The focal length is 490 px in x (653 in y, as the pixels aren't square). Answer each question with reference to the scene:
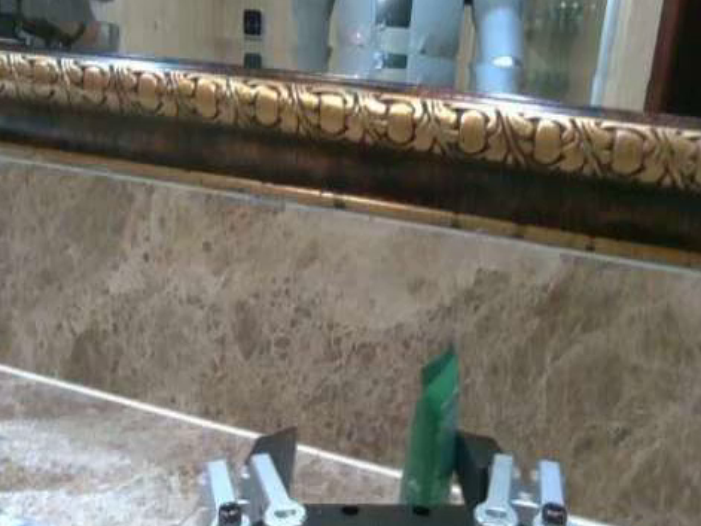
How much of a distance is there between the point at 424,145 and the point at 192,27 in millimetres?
2657

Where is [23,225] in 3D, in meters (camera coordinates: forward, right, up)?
(0.351, -0.237, 0.020)

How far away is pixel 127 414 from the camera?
335mm

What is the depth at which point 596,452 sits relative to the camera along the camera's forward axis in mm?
283

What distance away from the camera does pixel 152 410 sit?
343mm

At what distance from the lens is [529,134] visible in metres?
0.26

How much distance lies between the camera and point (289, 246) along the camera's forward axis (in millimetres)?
308

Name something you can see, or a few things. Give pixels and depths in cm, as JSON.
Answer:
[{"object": "green tube", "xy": [429, 428], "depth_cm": 18.9}]

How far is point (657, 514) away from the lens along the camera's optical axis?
0.917 feet

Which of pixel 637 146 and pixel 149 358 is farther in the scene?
pixel 149 358

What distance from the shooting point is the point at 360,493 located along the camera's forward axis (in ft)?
0.96

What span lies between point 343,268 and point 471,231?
0.08 meters

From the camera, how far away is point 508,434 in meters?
0.29

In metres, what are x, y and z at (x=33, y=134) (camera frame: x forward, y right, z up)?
(0.338, -0.220, 0.066)

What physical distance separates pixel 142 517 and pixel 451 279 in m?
0.20

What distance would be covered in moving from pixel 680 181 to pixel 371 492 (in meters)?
0.21
